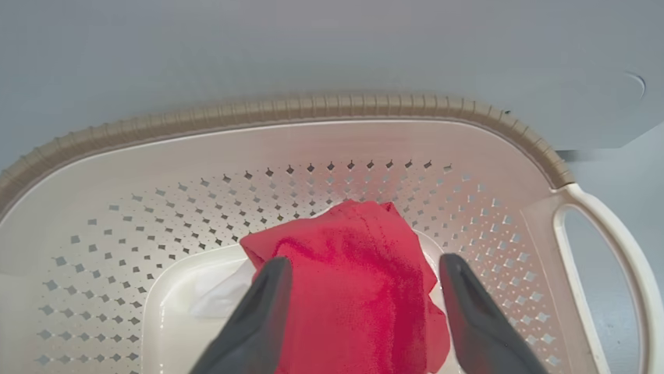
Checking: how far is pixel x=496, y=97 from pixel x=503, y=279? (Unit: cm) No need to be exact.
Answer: 12
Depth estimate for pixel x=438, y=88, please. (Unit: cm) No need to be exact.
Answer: 24
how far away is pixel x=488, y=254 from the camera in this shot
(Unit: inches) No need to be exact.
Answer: 8
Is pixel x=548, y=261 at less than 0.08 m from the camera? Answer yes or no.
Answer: No
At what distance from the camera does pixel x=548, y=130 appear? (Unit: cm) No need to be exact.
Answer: 29
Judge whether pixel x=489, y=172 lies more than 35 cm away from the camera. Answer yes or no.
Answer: No
